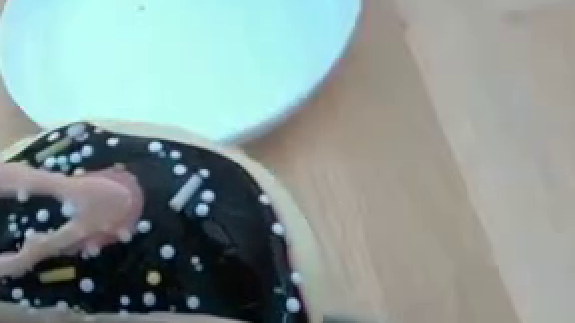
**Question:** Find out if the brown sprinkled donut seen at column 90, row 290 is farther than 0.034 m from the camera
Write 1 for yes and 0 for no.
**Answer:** 1

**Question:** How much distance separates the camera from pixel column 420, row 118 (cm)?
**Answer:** ~32.4 cm

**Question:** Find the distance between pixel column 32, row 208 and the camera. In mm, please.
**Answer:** ~82 mm

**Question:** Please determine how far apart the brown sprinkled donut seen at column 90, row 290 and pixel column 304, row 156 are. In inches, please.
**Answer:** ~9.3 in

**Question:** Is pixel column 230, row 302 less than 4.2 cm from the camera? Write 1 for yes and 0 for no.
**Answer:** 0

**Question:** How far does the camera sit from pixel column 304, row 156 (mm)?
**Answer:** ~314 mm

